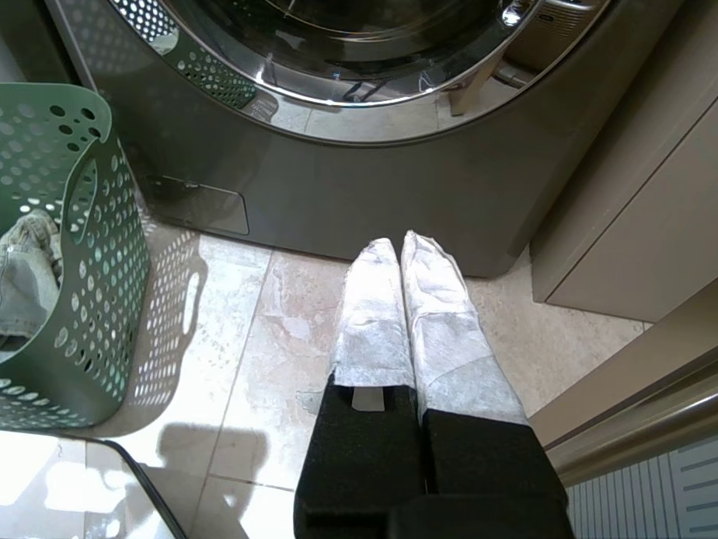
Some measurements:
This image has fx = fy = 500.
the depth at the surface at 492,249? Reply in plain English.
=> From where the picture was taken, the surface at 492,249 is about 80.1 centimeters away.
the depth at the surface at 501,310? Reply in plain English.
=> From where the picture was taken, the surface at 501,310 is about 86.5 centimeters away.
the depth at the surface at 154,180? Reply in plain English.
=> From where the picture was taken, the surface at 154,180 is about 78.8 centimeters away.
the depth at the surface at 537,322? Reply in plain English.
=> From where the picture was taken, the surface at 537,322 is about 86.0 centimeters away.
